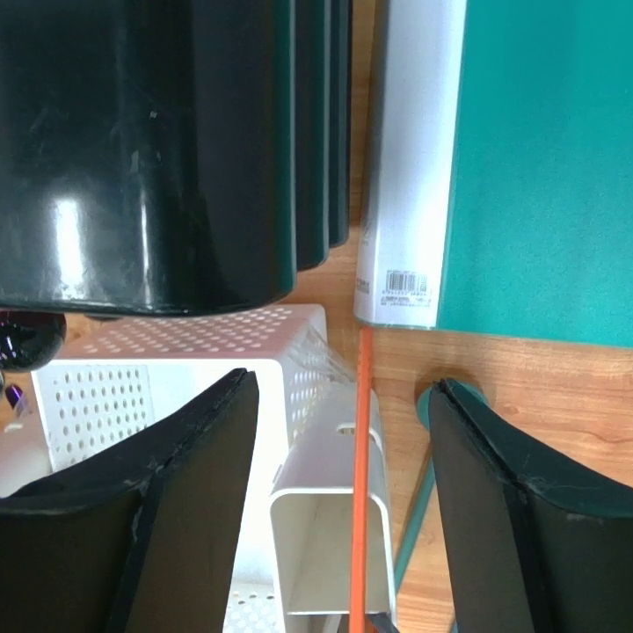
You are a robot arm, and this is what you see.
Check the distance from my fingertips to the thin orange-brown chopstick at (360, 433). Around 3.2 in
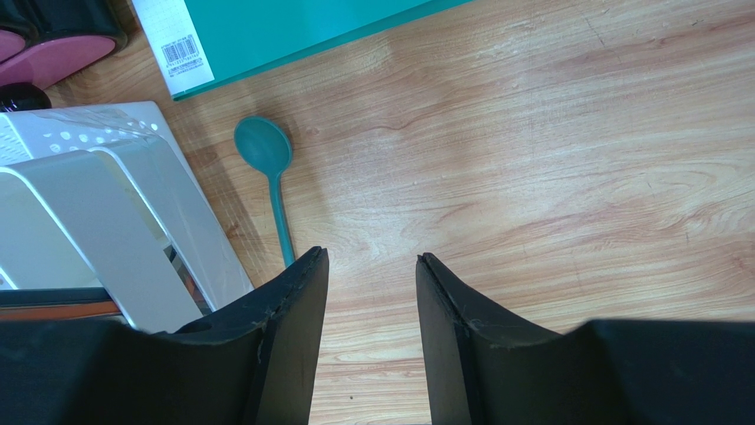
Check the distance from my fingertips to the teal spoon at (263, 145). Around 5.9 in
